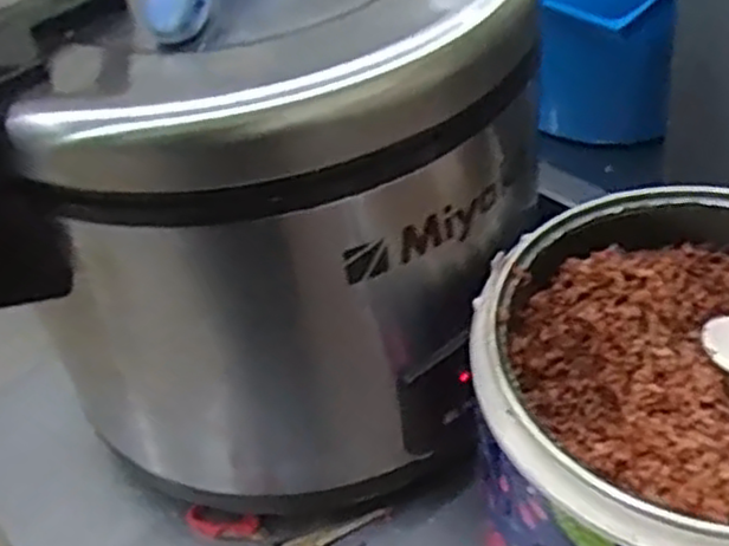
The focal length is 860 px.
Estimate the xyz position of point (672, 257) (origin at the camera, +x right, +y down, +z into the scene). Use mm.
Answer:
(192, -10, 525)

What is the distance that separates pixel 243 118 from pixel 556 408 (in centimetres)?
24.6

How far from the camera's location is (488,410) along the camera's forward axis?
42.6 centimetres

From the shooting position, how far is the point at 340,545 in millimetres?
601

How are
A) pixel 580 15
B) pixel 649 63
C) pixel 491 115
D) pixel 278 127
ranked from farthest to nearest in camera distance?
pixel 649 63 > pixel 580 15 > pixel 491 115 > pixel 278 127

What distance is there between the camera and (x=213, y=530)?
2.050 ft

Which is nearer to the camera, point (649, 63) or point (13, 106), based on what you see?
point (13, 106)

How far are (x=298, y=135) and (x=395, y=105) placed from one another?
51 mm

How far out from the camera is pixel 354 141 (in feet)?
1.36

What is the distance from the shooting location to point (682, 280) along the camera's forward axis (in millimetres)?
523

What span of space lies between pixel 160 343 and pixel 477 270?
7.79 inches

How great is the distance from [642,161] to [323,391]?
1.533 feet

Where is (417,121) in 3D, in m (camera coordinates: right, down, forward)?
(0.026, -0.076, 0.424)

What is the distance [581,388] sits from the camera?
499mm

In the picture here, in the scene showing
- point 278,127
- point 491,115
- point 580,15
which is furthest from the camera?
point 580,15

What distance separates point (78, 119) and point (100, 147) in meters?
0.03

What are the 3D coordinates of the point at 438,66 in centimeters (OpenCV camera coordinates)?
(3.7, -10.4, 42.5)

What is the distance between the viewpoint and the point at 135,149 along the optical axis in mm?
419

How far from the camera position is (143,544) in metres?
0.63

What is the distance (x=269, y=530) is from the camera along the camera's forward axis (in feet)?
2.00

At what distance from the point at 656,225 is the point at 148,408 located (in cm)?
35.1

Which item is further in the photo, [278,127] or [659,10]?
[659,10]

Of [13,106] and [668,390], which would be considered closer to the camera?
[13,106]
